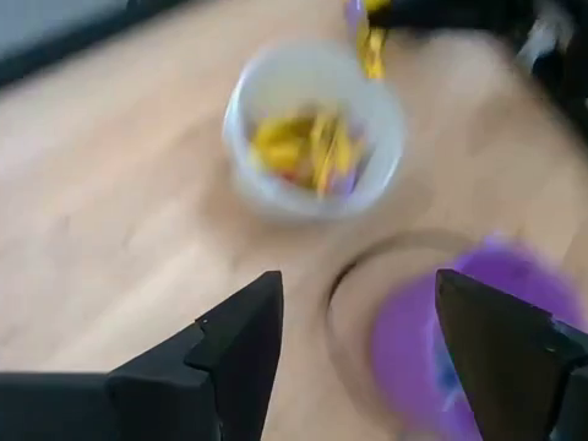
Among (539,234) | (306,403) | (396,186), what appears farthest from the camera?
(539,234)

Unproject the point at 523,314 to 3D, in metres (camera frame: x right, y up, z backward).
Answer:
(0.044, -0.018, -0.073)

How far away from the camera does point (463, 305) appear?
0.09 m

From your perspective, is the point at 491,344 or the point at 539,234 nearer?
the point at 491,344

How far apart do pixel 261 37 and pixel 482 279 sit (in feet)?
1.18

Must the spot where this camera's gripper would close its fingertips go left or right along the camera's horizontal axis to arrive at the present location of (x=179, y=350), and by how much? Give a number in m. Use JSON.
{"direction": "left", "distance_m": 0.036}

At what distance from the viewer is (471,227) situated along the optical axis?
0.49m

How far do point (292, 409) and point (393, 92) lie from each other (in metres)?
0.39

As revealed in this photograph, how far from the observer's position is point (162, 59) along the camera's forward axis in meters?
0.42

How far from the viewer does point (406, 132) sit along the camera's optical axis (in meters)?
0.49

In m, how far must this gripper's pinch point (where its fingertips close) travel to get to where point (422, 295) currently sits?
0.23

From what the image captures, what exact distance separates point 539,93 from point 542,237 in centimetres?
23.8

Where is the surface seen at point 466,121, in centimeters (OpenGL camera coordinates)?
(23.8, 13.6, -53.2)

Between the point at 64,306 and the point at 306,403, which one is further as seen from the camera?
the point at 306,403

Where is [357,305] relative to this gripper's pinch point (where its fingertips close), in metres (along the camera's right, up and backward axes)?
(0.050, -0.070, -0.309)

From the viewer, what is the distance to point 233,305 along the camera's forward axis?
83 millimetres

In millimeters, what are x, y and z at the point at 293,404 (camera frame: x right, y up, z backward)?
(0, -174, -373)

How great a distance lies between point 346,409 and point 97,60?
16.51 inches

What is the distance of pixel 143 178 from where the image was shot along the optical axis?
1.262 ft

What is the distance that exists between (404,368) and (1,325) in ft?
1.05

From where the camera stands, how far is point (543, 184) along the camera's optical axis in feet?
1.80

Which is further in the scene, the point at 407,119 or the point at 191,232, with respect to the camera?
the point at 407,119

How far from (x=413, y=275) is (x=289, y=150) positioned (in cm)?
20.5

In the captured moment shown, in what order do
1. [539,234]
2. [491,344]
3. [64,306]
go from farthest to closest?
[539,234] > [64,306] > [491,344]

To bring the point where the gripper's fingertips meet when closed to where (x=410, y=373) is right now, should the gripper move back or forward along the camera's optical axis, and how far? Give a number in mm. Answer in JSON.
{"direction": "forward", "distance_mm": 197}

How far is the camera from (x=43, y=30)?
381mm

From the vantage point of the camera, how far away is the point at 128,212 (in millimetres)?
373
